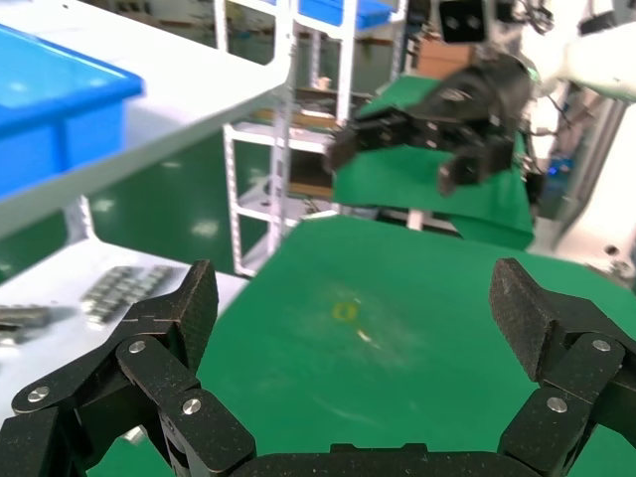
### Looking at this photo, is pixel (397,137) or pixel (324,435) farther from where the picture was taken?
pixel (324,435)

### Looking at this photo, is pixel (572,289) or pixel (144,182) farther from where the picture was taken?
pixel (144,182)

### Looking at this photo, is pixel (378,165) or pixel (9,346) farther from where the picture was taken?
pixel (378,165)

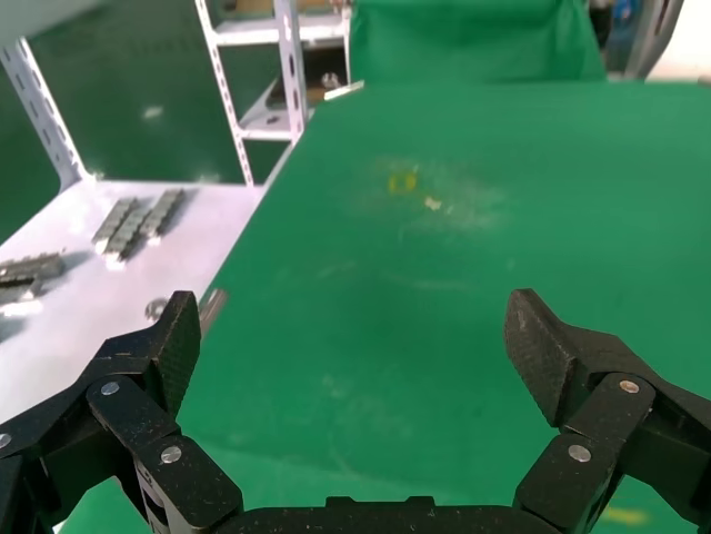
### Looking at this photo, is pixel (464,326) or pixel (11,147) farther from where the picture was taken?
pixel (11,147)

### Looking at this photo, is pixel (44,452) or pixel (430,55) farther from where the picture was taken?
pixel (430,55)

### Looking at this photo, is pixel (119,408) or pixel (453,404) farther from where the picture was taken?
pixel (453,404)

